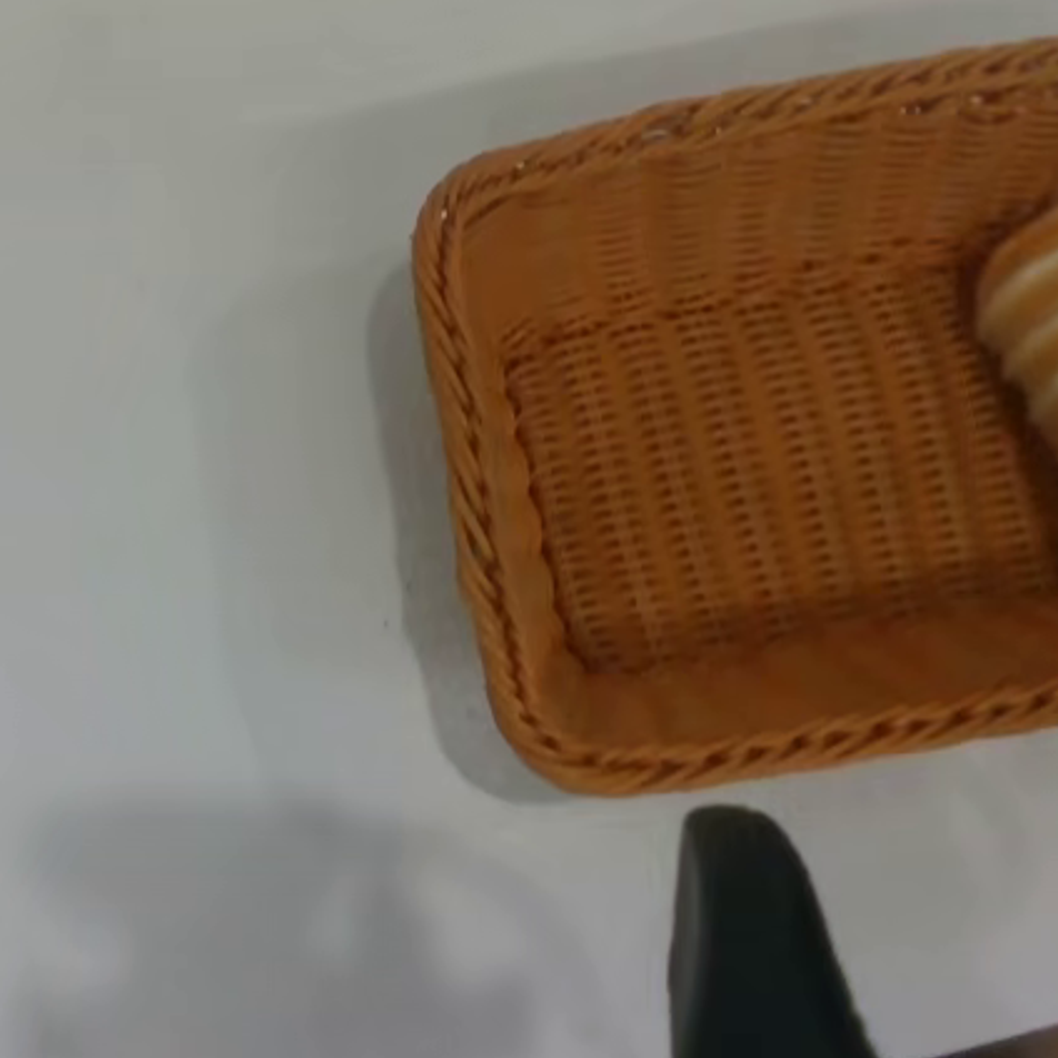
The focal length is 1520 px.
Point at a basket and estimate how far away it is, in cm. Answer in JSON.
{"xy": [777, 482], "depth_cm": 53.6}
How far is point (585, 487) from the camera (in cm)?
53.1
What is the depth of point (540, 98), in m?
0.567
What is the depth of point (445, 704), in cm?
53.0
